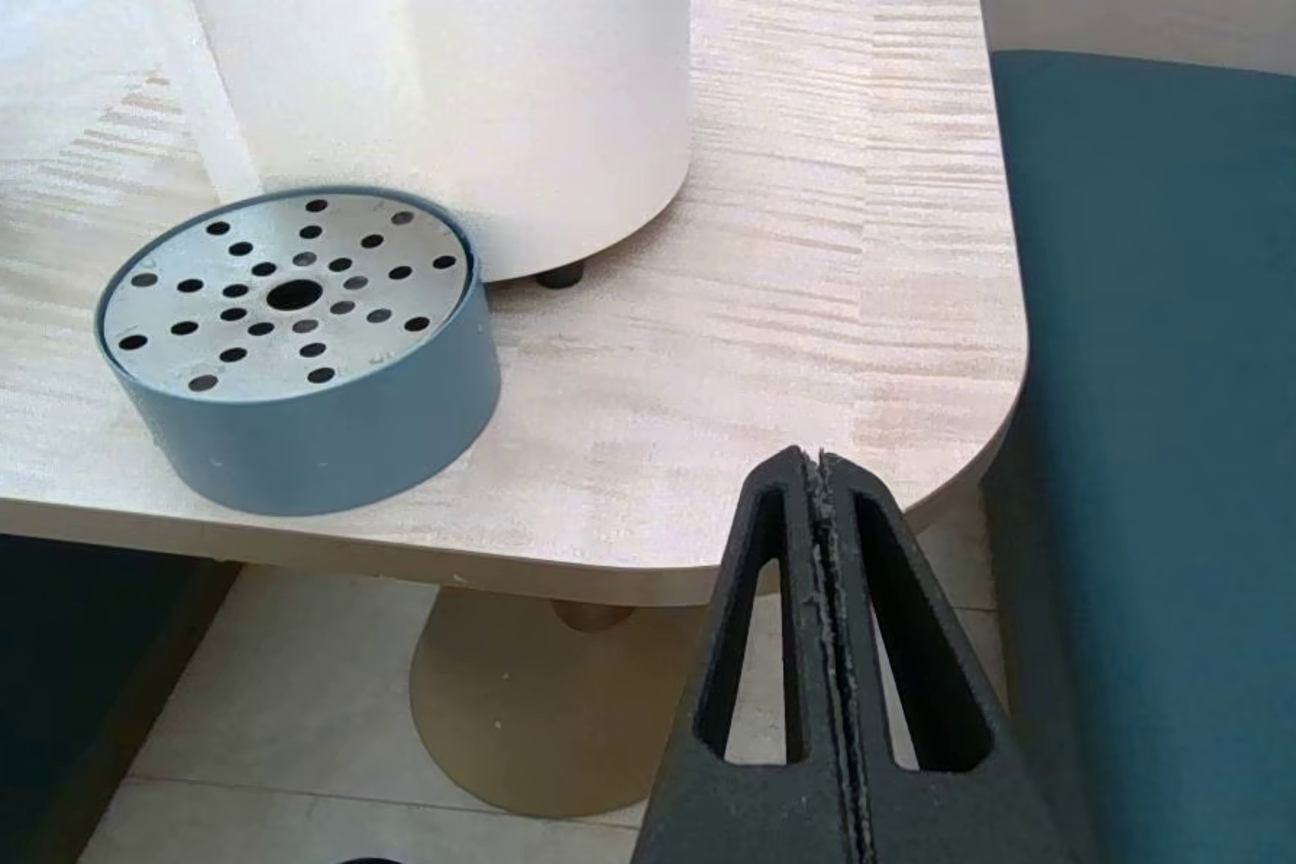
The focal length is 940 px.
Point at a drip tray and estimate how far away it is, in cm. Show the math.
Position in the image: (294, 356)
Edge pixels: (128, 396), (486, 307)
Apparent span = √((486 - 128)² + (396 - 307)²) = 369 px
Physical span ≈ 11.0 cm
Distance = focal length · physical span / apparent span = 940 · 11.0 / 369 = 28.0 cm
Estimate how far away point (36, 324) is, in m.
0.359
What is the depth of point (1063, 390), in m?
0.790
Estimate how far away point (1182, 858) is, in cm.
54.6
